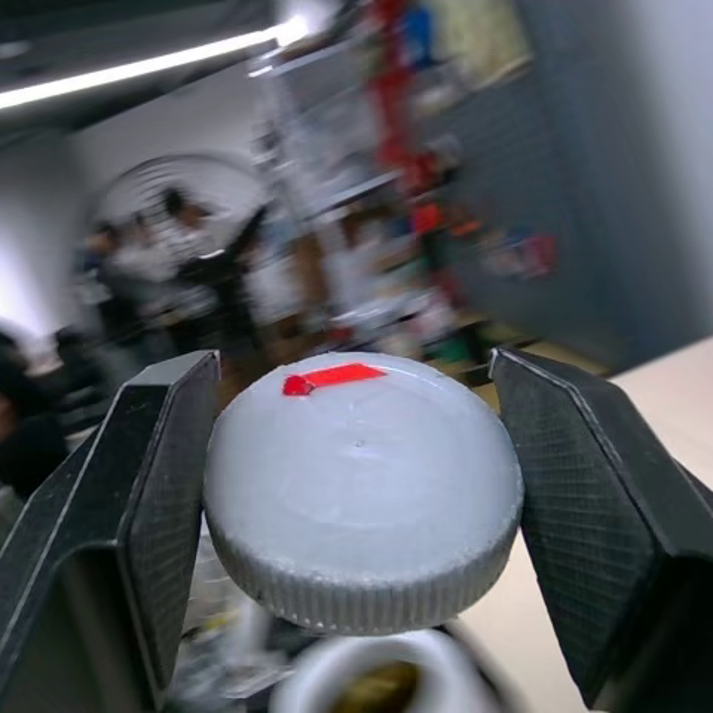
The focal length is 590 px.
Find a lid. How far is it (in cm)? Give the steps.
Position in the image: (363, 489)
Opposite edges: (204, 494), (523, 494)
Size in the image = 523 - 204 = 319 px
Real size ≈ 4.4 cm
Depth = focal length · real size / size in the image = 590 · 4.4 / 319 = 8.1 cm
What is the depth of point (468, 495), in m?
0.079
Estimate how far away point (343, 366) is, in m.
0.103
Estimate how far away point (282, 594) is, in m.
0.071
